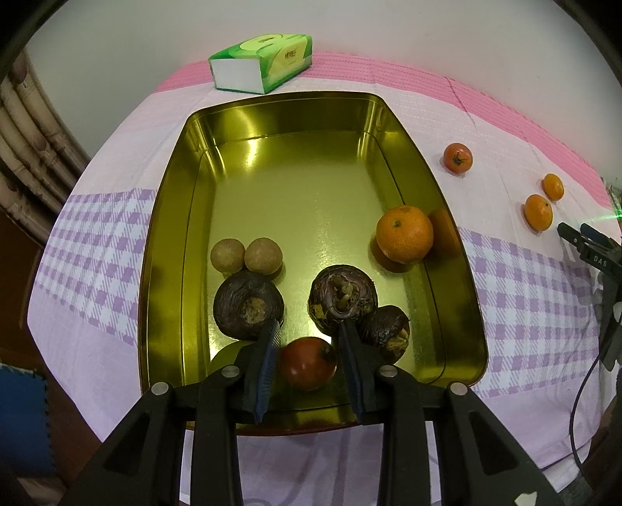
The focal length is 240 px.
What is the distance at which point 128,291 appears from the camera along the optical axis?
0.151m

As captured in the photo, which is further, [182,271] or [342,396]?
[182,271]

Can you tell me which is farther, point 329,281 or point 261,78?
point 261,78

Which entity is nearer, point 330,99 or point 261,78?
point 330,99

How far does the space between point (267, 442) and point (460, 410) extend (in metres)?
0.115

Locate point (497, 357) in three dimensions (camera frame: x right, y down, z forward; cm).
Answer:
(14.4, 7.1, 13.1)

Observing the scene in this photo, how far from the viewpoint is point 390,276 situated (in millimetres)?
157

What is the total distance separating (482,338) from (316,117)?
218mm

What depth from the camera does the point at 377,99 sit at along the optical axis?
6.66 inches

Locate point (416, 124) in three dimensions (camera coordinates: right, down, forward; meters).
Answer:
(0.127, -0.167, 0.230)

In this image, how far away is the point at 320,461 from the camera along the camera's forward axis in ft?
0.361

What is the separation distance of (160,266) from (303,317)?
9.4 centimetres

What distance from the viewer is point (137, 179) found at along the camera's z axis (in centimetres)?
19.8

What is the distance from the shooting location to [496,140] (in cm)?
23.5

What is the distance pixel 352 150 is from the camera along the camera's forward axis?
20.2 cm

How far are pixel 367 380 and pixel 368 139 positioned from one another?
0.700 ft

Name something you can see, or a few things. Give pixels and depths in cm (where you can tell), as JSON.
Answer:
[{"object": "gold tin tray", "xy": [171, 218], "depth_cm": 14.2}, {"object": "cable", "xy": [573, 414]}, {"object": "red tomato", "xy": [308, 364], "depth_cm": 11.0}, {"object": "green tissue box", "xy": [261, 62], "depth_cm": 21.1}]

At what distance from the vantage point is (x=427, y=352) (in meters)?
0.136
